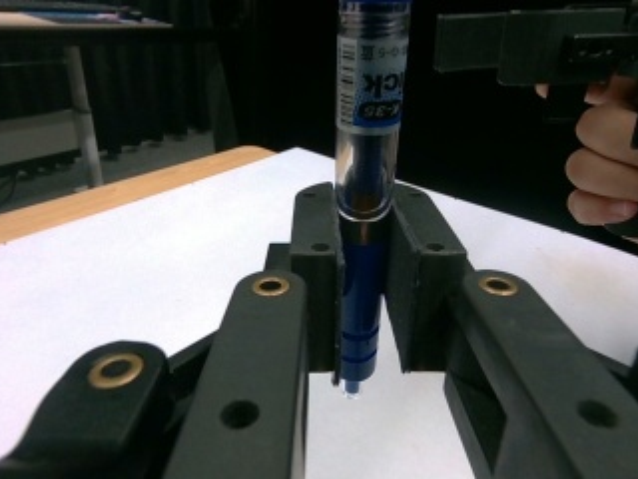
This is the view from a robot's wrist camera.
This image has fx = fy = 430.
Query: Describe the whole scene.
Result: In the foreground, the black jaws of a gripper hold a blue and clear pen-like object over a white tabletop with a wooden-coloured edge. On the right, a person's hand is visible next to a dark mechanical part. The background is dark, with a metal leg and part of another table at the left.
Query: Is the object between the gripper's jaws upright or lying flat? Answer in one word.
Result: Upright
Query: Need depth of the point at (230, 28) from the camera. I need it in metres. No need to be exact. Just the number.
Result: 1.4
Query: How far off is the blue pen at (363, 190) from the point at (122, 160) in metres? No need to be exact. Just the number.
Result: 2.4
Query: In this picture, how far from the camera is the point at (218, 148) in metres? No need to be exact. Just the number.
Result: 1.6
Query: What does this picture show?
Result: A black gripper is holding a blue and clear pen or marker upright above a white surface.
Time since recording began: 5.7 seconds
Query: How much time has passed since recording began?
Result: 5.7 seconds
